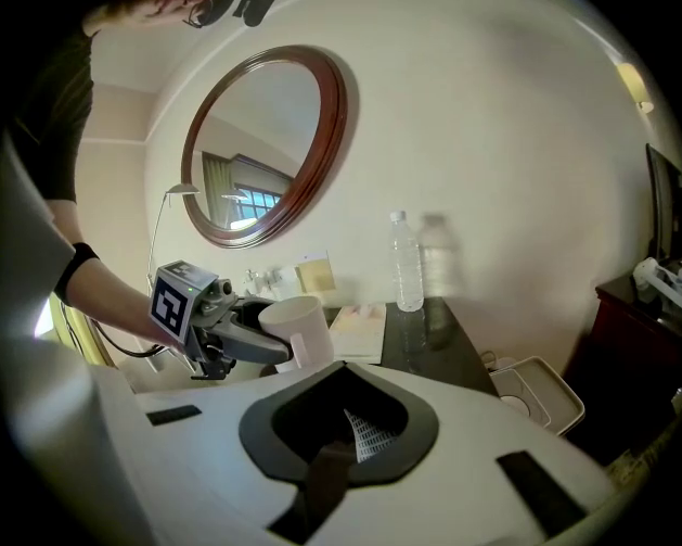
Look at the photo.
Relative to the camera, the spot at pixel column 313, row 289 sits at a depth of 494mm.
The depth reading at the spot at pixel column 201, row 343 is 140mm.
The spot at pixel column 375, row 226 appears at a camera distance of 397mm.
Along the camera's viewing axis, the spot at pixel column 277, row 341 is 158mm out.
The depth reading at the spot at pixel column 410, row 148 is 322mm.
